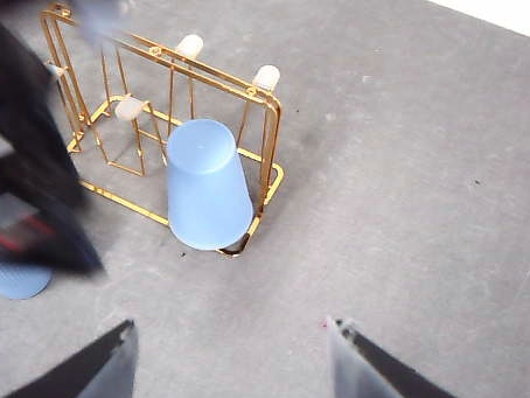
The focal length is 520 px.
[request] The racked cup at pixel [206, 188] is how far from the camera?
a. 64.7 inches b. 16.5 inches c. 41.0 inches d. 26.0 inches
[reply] b
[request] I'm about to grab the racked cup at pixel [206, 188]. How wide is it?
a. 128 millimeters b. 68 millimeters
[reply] b
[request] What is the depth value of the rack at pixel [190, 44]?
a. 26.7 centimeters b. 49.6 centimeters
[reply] b
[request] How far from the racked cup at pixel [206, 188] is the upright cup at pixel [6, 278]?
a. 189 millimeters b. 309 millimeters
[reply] a
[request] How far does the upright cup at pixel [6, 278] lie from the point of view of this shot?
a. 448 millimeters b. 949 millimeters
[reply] a
